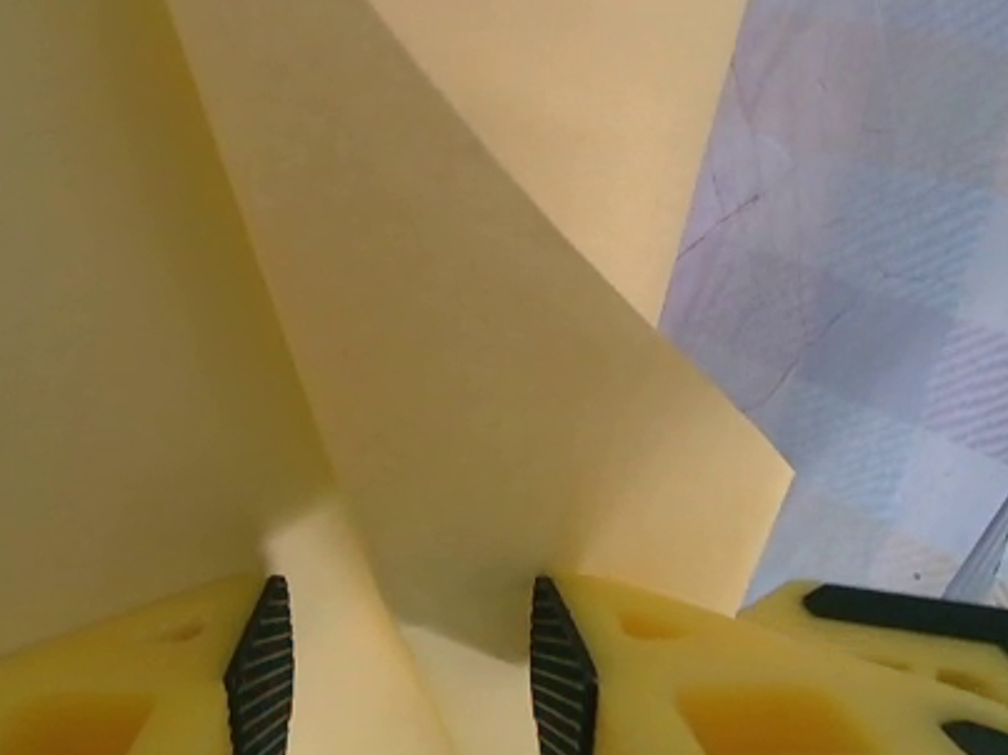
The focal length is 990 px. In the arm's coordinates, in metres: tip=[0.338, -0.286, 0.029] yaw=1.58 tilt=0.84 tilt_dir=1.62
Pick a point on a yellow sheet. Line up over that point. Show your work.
Yellow sheet: pixel (83, 413)
Going straight down, the gripper lands at: (339, 578)
Offset right in the picture ≈ -0.024 m
Offset up in the picture ≈ 0.031 m
Picture right, in the arm's axes = (cos(yaw), sin(yaw)) = (cos(1.58), sin(1.58)) = (-0.009, 1.000)
Picture up, in the arm's axes = (-sin(yaw), cos(yaw)) = (-1.000, -0.009)
Move = offset right × picture right + offset up × picture up = -0.024 × (-0.009, 1.000) + 0.031 × (-1.000, -0.009) = (-0.031, -0.024) m
Target = tip + move = (0.338, -0.286) + (-0.031, -0.024) = (0.307, -0.310) m
Length of the move = √((-0.031)² + (-0.024)²) = 0.039 m
Lined up to begin with (within 0.02 m)? 0.039 ≥ 0.02, so no
